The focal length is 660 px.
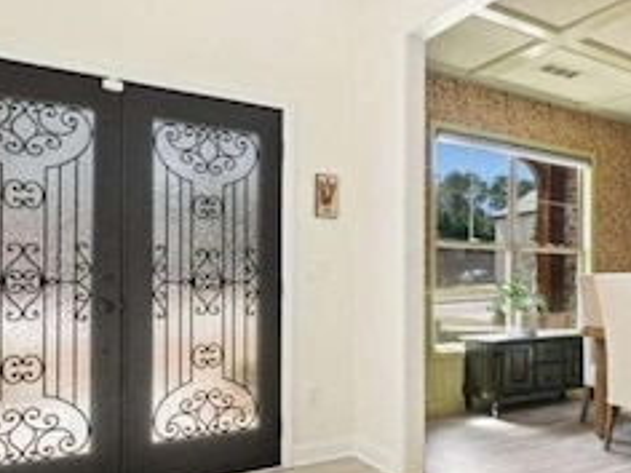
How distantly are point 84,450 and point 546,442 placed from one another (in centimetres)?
243

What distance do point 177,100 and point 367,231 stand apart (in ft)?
3.76

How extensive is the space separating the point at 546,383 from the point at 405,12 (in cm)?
297

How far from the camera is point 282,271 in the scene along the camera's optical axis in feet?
12.6

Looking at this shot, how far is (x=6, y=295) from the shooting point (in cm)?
344

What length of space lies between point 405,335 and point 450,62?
2.38 metres

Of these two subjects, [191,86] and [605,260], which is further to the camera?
[605,260]

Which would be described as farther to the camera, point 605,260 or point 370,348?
point 605,260

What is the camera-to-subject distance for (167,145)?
3.71m

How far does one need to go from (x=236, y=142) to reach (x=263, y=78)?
381mm

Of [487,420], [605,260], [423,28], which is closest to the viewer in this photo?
[423,28]

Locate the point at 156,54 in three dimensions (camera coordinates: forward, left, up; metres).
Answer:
(3.70, 0.69, 0.88)

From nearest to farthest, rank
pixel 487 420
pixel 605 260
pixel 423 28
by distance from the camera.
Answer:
pixel 423 28, pixel 487 420, pixel 605 260

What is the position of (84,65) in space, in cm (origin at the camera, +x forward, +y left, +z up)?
(357, 96, 77)

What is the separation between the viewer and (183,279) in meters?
3.69

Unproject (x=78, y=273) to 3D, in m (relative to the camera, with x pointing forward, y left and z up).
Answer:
(3.54, 0.99, -0.18)

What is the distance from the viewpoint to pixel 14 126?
350 centimetres

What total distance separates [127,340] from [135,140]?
962mm

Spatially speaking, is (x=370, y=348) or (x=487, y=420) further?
(x=487, y=420)

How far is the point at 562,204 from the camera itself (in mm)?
5797

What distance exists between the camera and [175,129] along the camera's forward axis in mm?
3729

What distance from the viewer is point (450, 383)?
5.00 m

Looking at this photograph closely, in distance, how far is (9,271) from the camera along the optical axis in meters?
3.45
